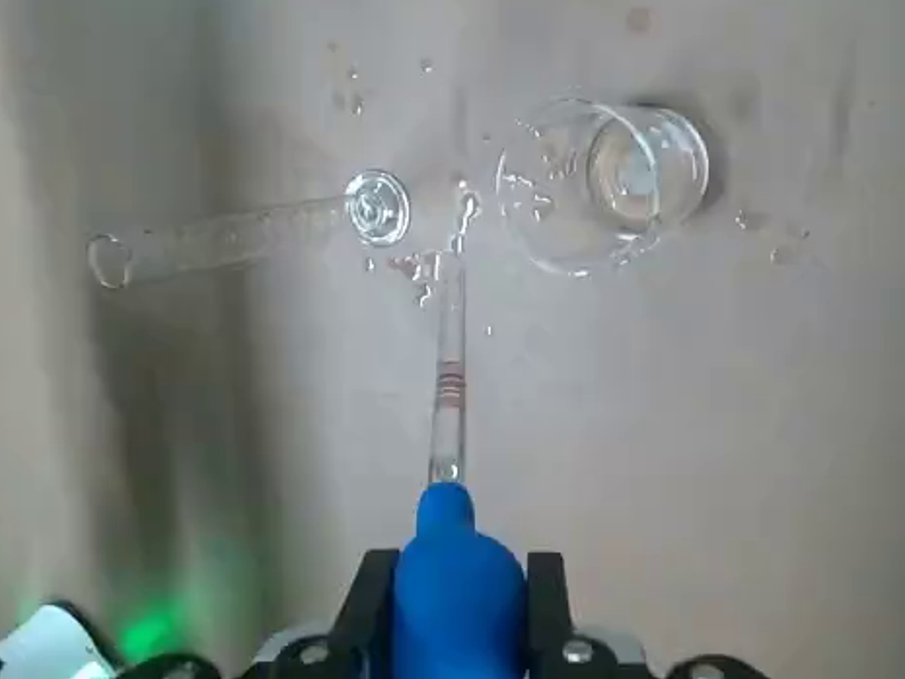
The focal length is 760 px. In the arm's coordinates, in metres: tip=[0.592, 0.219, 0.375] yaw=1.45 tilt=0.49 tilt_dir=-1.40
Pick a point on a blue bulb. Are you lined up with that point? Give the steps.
Blue bulb: at (458, 623)
Where the gripper would land: (764, 275)
Gap right in the picture ≈ 0.012 m, after correcting for the viewing angle (in raw pixels, the point is left of the landing spot)
Gap up in the picture ≈ 0.010 m, after correcting for the viewing angle (in raw pixels, the point is below the landing spot)
Picture right, in the arm's axes = (cos(yaw), sin(yaw)) = (cos(1.45), sin(1.45)) = (0.121, 0.993)
Picture up, in the arm's axes = (-sin(yaw), cos(yaw)) = (-0.993, 0.121)
Move = gap right × picture right + gap up × picture up = 0.012 × (0.121, 0.993) + 0.010 × (-0.993, 0.121) = (-0.008, 0.013) m
New position = tip + move = (0.592, 0.219) + (-0.008, 0.013) = (0.584, 0.232) m
Length of the move = √((-0.008)² + 0.013²) = 0.015 m
Lined up (within 0.02 m)? 0.015 < 0.02, so yes
